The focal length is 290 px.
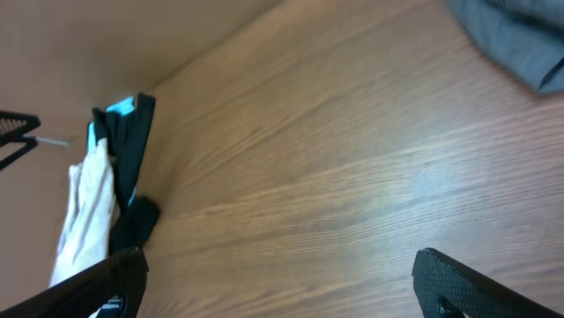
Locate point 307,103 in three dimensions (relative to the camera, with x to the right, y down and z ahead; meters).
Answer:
(0.048, -0.094, 0.499)

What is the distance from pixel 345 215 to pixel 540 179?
228 millimetres

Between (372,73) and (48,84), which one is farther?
(48,84)

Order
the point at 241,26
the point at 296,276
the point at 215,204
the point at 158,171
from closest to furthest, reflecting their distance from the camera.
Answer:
1. the point at 296,276
2. the point at 215,204
3. the point at 241,26
4. the point at 158,171

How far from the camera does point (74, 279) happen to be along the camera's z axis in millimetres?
68

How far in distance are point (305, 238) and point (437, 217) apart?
0.19 metres

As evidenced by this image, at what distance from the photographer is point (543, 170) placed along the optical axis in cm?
31.2

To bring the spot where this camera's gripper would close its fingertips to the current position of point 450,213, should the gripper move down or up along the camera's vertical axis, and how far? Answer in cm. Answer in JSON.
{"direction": "down", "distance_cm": 3.3}

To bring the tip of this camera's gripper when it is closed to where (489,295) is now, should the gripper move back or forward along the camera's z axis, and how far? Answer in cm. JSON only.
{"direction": "back", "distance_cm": 3.2}

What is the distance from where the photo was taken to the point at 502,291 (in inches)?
2.48

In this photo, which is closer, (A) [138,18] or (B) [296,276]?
(B) [296,276]

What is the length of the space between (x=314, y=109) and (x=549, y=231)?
13.19 inches

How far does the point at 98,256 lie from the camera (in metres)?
0.65

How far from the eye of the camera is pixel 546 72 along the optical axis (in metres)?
0.29

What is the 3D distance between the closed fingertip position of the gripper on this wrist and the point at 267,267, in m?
0.40

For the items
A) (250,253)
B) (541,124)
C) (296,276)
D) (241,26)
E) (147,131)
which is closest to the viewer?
(541,124)

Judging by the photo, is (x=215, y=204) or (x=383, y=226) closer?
(x=383, y=226)

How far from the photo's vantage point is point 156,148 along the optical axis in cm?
71.0

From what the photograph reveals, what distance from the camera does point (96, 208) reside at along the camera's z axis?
70.2 centimetres

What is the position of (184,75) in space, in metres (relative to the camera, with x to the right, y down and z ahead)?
(-0.238, -0.206, 0.715)

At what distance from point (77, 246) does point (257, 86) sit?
0.57m

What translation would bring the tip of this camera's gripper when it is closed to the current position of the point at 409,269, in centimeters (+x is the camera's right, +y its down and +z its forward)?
(16.5, 10.7, 26.6)

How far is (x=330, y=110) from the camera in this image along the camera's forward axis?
0.47 meters

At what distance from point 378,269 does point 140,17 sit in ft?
2.07

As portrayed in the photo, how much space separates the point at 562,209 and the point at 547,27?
19.4 cm

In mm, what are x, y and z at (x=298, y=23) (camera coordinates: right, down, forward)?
(36, -259, 550)

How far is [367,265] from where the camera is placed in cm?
38.9
